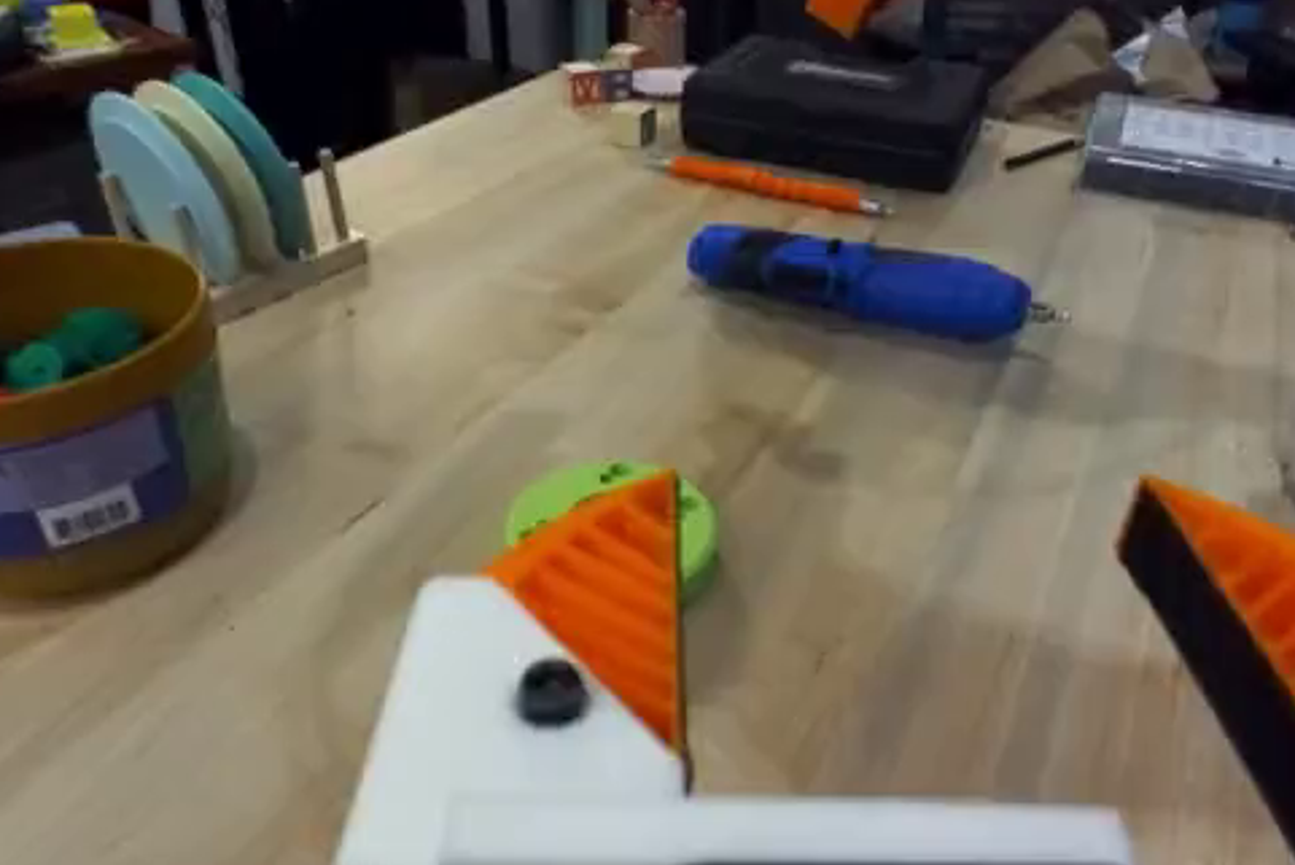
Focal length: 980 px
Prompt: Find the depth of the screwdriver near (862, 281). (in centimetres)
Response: 58.0

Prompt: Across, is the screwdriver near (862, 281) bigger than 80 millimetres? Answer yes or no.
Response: no

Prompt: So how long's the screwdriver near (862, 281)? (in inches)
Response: 8.2

